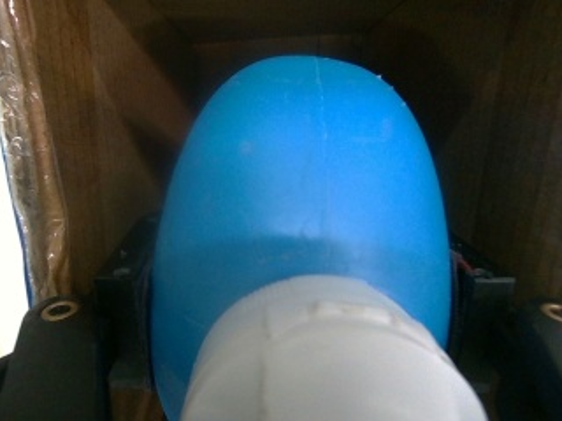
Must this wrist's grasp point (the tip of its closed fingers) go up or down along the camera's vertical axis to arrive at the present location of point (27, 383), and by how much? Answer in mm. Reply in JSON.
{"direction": "down", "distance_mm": 17}

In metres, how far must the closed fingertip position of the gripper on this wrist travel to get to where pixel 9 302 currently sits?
0.247

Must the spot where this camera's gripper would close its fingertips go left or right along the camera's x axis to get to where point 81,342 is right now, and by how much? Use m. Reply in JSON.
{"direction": "left", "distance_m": 0.030}

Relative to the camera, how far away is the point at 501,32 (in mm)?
90

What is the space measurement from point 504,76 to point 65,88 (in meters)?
0.094

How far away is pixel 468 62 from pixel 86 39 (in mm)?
94

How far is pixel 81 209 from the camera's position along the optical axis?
0.217ft

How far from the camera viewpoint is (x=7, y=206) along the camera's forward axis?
240mm

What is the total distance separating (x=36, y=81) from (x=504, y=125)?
0.095 meters

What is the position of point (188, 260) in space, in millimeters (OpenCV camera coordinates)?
(-16, 8, 63)

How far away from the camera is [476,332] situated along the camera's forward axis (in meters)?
0.073

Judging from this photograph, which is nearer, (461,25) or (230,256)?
(230,256)

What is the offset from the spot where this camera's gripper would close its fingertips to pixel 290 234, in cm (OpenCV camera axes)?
(0.2, -0.4, -5.5)

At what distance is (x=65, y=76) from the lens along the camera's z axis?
0.071 metres

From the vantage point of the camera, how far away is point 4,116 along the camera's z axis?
0.192ft

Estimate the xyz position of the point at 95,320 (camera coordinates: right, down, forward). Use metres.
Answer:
(-0.031, 0.018, 0.060)

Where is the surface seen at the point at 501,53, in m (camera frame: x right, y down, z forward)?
(0.049, -0.035, 0.090)

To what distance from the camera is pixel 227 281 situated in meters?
0.061

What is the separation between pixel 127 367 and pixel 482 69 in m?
0.105

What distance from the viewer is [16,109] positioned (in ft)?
0.193

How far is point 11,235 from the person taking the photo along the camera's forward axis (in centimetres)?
24.4

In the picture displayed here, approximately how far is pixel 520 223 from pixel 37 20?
0.092 metres

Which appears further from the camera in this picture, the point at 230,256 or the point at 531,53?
the point at 531,53
